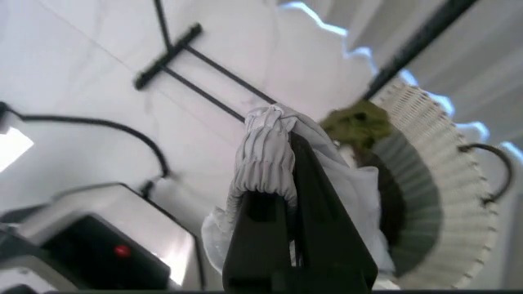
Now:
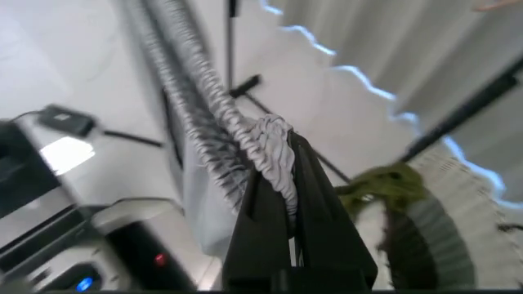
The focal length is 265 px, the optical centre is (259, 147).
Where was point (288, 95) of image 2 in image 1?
[234, 43]
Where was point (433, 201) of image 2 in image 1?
[397, 134]
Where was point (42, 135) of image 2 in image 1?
out of view
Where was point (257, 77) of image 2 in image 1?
[196, 28]
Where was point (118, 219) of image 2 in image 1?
[64, 216]
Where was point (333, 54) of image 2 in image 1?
out of view
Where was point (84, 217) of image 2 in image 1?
[1, 233]
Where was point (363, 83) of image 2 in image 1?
[313, 20]
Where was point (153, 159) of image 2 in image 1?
[93, 140]
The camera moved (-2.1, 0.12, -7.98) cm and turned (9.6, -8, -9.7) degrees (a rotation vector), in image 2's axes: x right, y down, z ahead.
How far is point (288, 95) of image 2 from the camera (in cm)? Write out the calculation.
In image 1: (234, 43)
Lens distortion: small
Without the rotation = (234, 43) rotated by (-9.6, 8, 9.7) degrees = (285, 92)
Disparity in x = 285 - 288 = -3 px, too small to triangulate
Estimated depth: about 135.4 cm
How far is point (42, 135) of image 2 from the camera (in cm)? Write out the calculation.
In image 1: out of view, so can't triangulate
Estimated depth: about 109.6 cm
